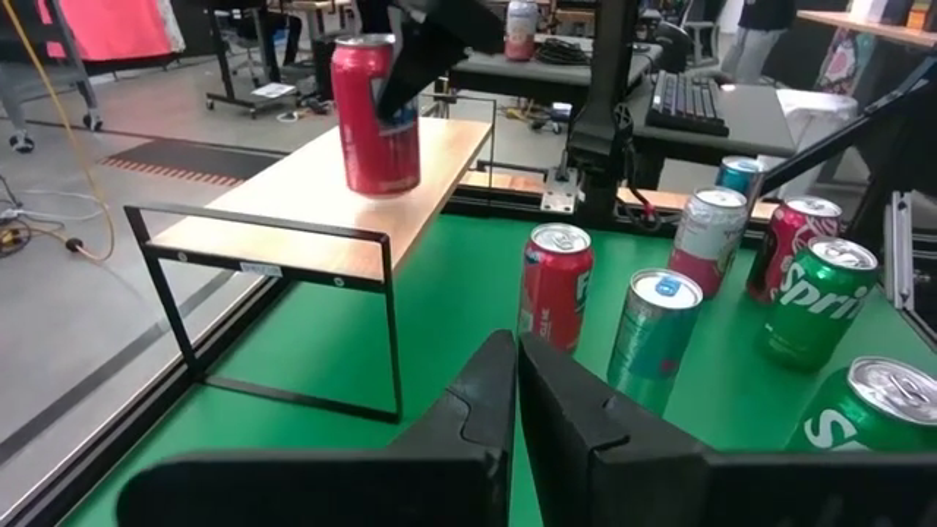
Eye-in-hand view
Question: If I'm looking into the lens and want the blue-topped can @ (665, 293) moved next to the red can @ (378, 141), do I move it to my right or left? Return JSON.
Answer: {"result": "right"}

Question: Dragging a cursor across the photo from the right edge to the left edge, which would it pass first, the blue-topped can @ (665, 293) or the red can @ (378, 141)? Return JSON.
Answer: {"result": "the blue-topped can"}

